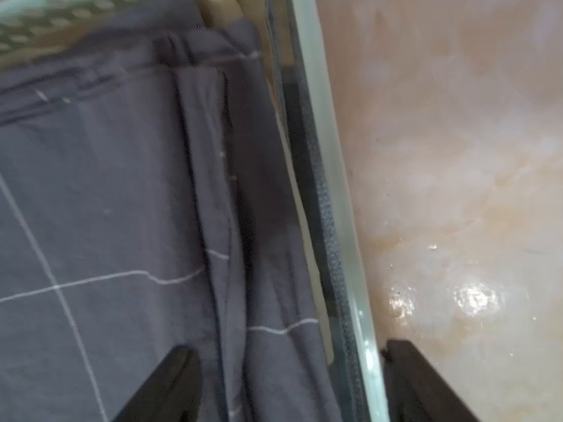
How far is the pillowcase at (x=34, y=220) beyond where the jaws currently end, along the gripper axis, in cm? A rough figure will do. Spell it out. Five centimetres
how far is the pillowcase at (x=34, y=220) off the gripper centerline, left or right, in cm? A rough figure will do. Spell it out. Left: ten centimetres
